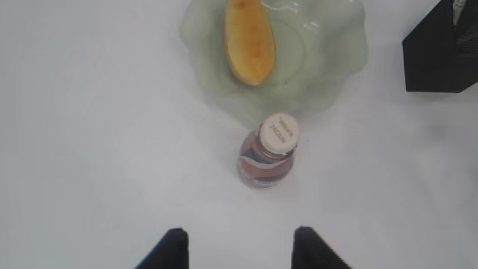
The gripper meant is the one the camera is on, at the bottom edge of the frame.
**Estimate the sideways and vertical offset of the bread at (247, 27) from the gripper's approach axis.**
right 1.1 cm, up 4.4 cm

